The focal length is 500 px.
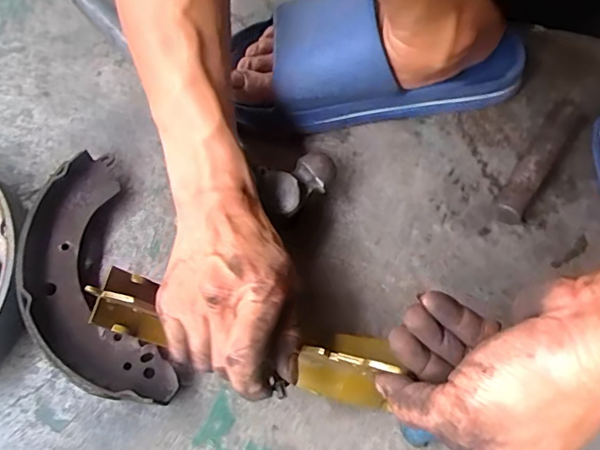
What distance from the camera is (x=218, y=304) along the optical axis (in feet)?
0.960

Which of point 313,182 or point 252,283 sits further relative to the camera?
point 313,182

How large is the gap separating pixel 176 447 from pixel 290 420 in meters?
0.084

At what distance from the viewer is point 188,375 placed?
1.235ft

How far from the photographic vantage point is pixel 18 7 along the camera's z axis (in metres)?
0.503

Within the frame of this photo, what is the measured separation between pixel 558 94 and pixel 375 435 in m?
0.357

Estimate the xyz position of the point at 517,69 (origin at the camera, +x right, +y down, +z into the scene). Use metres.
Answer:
(0.193, -0.139, 0.465)

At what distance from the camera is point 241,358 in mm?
274

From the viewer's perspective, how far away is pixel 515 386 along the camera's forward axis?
0.719 feet

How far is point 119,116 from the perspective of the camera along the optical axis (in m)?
0.465

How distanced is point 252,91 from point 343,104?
80mm

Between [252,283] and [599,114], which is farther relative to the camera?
[599,114]

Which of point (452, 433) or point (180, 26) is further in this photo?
point (180, 26)

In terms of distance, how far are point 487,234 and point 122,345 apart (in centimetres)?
30.5

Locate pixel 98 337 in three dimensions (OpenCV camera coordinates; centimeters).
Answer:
(-14.9, 8.3, 36.3)

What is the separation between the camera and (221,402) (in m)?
0.372

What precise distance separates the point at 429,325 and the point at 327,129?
24.4 centimetres

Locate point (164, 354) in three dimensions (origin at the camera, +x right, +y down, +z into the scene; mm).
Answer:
(-100, 96, 368)

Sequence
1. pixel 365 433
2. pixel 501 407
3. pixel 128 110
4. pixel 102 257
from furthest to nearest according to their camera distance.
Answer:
pixel 128 110, pixel 102 257, pixel 365 433, pixel 501 407

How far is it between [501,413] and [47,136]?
0.426 m

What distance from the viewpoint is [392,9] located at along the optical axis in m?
0.356

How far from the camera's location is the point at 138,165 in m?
0.444

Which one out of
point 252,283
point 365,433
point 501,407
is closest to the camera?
point 501,407
